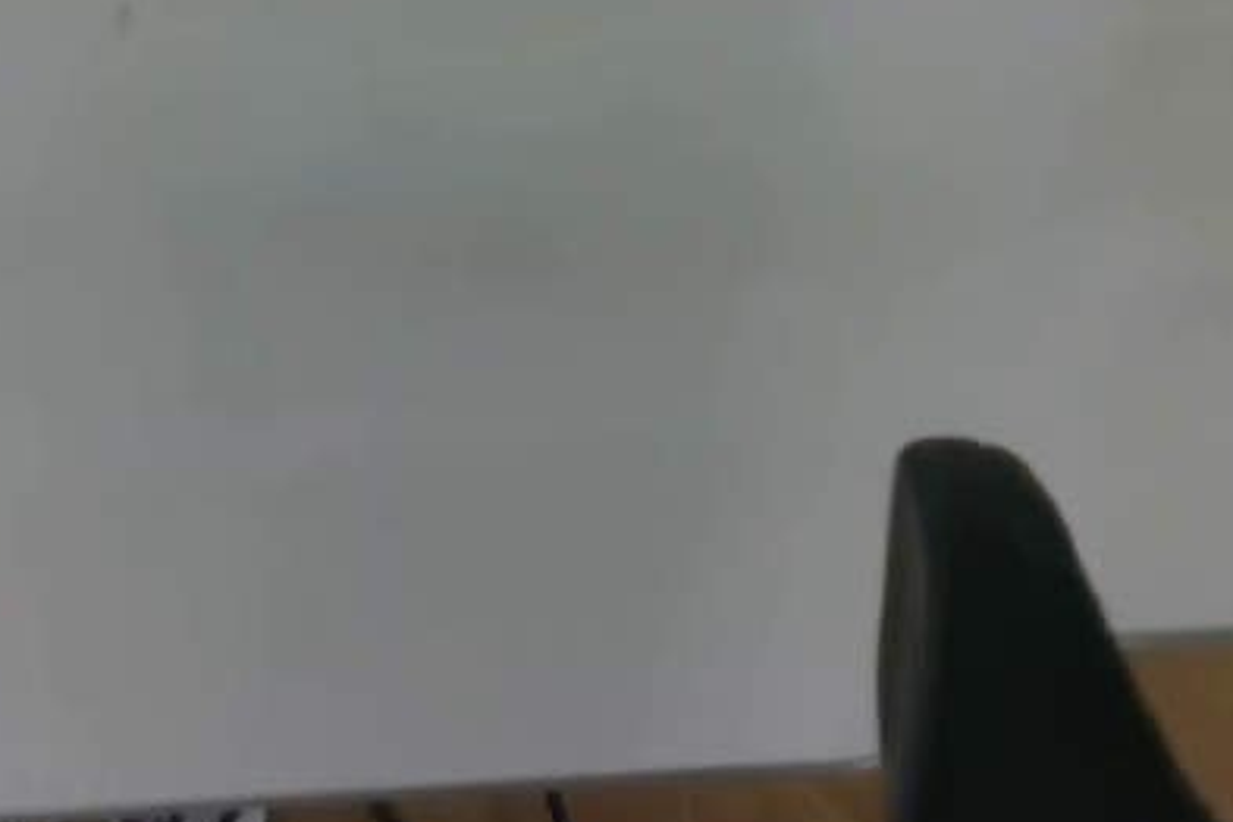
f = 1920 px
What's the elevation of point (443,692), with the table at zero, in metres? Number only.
0.000
